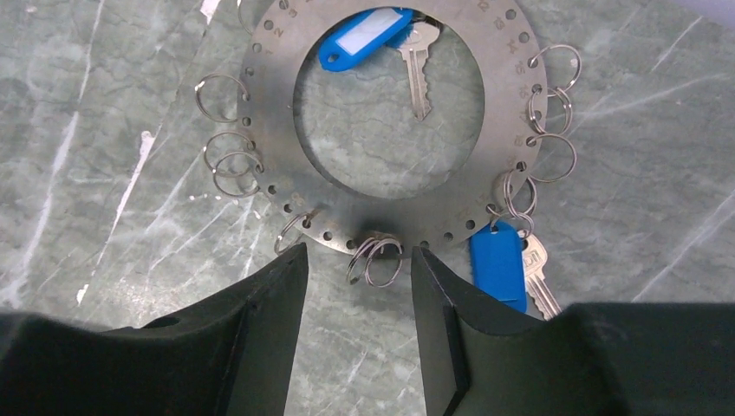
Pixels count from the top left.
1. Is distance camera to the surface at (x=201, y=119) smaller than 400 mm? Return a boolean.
True
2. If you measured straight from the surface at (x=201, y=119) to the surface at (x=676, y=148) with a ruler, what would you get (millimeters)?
222 mm.
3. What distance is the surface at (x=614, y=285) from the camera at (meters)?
0.171 m.
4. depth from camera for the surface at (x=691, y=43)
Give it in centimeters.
16.7 cm.
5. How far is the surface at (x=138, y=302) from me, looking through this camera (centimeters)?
18.6 cm.
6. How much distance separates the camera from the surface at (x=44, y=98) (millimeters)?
187 mm.
